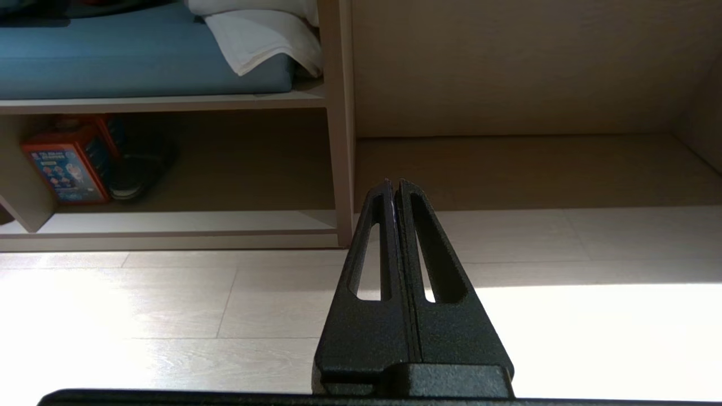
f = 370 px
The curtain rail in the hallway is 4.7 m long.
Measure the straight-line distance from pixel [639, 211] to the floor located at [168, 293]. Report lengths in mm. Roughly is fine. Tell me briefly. Just about 1284 millimetres.
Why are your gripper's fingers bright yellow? They aren't yellow; they're black.
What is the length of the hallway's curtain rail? The curtain rail in the hallway is 4.7 m long.
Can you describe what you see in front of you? My black gripper points over a pale plank floor with patches of bright sunlight on it. Ahead is wooden furniture with a low open shelf holding a reddish-orange box and a dark object, and above it a blue padded surface with white cloth on it. To the right is an empty wooden recess.
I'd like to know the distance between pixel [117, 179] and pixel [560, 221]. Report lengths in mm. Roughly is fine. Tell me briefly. Just about 1221 millimetres.
